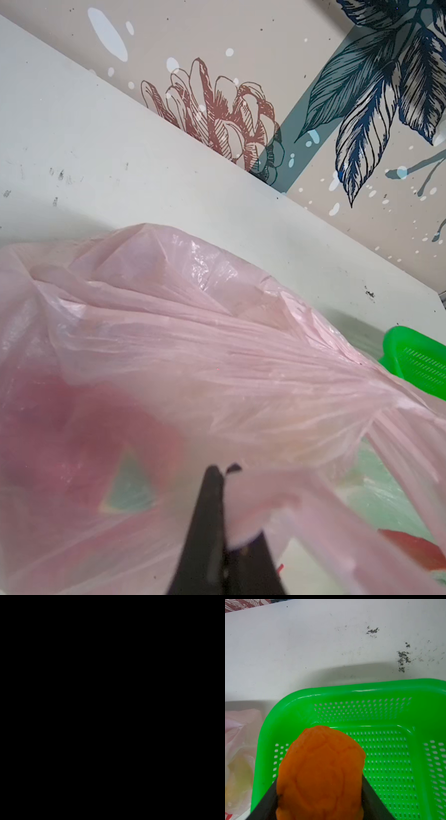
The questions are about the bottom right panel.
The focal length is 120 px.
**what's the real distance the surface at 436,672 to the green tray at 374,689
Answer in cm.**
18.8 cm

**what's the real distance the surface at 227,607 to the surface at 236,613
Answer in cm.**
4.6 cm

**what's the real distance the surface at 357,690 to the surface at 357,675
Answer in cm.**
12.2 cm

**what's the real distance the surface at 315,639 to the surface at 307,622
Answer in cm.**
5.8 cm

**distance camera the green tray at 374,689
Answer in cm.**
16.0 cm or so.

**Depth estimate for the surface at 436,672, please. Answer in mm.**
267 mm.

